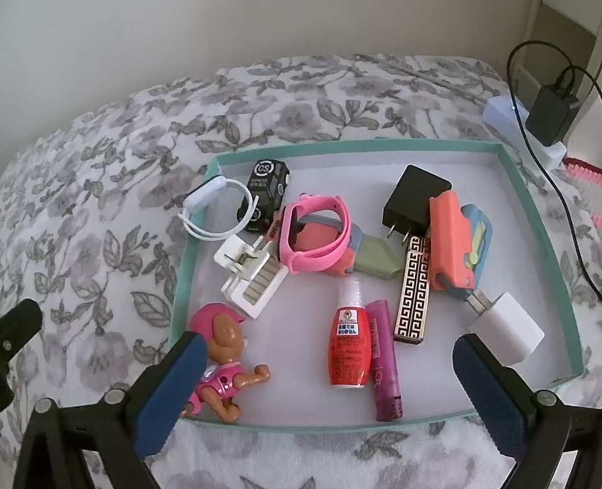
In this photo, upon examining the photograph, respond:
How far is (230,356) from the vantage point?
17.8 cm

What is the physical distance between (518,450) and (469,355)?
41mm

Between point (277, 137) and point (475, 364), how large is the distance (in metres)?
0.301

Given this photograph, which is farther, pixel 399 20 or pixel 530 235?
pixel 399 20

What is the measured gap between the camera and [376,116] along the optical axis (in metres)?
0.320

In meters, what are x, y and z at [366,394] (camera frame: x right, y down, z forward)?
(0.042, 0.099, 0.175)

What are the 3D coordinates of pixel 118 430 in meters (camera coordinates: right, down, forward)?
(-0.047, 0.046, 0.053)

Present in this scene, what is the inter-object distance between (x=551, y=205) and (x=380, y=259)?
0.210 metres

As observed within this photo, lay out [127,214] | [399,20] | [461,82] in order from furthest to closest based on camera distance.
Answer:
1. [399,20]
2. [461,82]
3. [127,214]

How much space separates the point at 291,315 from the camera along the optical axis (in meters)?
0.211

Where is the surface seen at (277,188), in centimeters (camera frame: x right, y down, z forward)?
(-2.1, -4.8, 25.4)

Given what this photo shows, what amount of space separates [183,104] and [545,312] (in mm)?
527

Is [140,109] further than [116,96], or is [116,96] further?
[116,96]

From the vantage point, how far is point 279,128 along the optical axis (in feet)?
1.069

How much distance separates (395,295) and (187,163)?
26.9 cm

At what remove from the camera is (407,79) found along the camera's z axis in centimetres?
36.3

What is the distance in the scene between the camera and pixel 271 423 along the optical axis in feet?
0.569

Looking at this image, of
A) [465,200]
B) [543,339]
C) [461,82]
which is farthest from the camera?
[461,82]

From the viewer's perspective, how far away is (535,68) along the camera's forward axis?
1.152 ft

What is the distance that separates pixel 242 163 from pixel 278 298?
140 millimetres

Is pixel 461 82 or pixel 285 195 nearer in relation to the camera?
pixel 285 195

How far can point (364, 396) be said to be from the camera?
174 millimetres

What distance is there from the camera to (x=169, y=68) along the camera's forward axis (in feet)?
1.566
